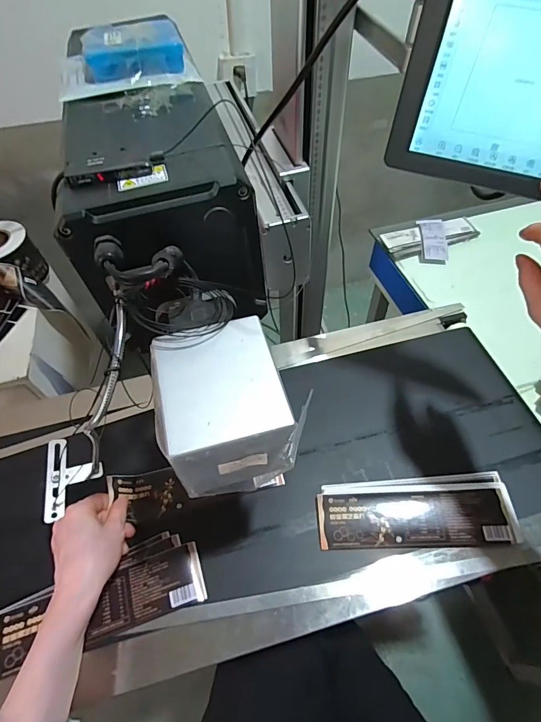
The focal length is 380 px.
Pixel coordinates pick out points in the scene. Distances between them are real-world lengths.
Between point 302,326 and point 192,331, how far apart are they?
0.56 metres

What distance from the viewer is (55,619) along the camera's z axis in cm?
35.7

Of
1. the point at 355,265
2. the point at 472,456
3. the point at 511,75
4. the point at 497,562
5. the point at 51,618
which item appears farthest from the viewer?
the point at 355,265

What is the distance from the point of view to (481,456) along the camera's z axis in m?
0.52

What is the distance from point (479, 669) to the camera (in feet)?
2.98

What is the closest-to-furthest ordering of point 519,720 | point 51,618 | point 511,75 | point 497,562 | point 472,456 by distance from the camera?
point 511,75 → point 51,618 → point 497,562 → point 472,456 → point 519,720

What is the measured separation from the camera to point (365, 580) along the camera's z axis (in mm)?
444

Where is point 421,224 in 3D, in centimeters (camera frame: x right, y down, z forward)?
(36.3, -32.7, 91.5)

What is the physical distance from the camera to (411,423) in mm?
549

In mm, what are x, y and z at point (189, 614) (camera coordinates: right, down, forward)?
(-92, 288, 433)

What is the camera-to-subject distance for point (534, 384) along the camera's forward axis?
26.91 inches

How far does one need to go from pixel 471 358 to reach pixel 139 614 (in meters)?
0.59

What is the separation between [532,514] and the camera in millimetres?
482

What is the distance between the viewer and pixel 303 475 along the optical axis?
523 millimetres

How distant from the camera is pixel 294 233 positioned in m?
0.55

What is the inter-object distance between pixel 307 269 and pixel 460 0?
0.36m

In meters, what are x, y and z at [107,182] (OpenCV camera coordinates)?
(-0.142, -0.155, 0.331)

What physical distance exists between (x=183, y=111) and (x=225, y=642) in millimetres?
579

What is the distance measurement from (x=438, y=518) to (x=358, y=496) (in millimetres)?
98

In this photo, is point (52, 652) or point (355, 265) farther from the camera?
point (355, 265)

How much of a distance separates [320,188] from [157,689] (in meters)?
1.12

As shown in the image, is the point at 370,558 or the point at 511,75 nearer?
the point at 511,75

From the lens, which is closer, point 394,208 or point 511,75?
point 511,75
